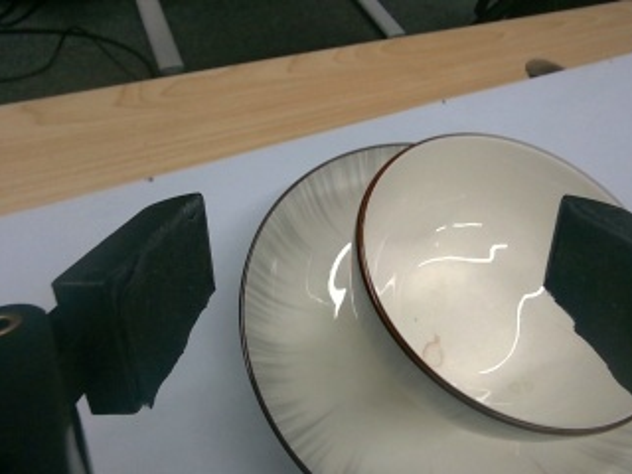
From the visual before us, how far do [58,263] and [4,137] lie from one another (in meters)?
0.111

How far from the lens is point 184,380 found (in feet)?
0.584

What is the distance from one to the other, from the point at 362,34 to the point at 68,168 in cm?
150.0

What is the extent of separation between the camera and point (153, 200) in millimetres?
225

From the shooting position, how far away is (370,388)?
0.178 m

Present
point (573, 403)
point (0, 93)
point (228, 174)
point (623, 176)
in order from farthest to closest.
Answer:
point (0, 93), point (623, 176), point (228, 174), point (573, 403)

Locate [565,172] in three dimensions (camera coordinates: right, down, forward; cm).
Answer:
(10.4, -2.7, 16.8)

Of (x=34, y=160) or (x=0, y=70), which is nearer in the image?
(x=34, y=160)

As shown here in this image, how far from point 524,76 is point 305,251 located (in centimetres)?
29.3

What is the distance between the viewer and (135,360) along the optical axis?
0.071 metres

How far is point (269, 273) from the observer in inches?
7.22

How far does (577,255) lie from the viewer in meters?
0.082

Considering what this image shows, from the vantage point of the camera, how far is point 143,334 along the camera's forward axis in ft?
0.243

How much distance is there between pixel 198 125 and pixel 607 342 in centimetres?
26.3

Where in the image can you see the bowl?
(469, 287)

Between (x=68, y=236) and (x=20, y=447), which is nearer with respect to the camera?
(x=20, y=447)

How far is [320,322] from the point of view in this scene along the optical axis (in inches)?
7.49

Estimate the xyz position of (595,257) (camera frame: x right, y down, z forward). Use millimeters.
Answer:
(54, 4, 77)
